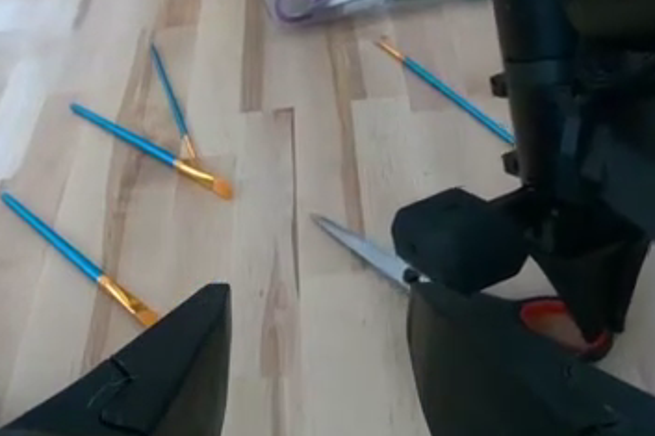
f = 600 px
Measured along the approach axis, the fingertips are short of the blue handle seen at (89,269) by 0.260 m.
Laterally, the blue handle seen at (89,269) lies away from the gripper tips by 0.128 m to the left.
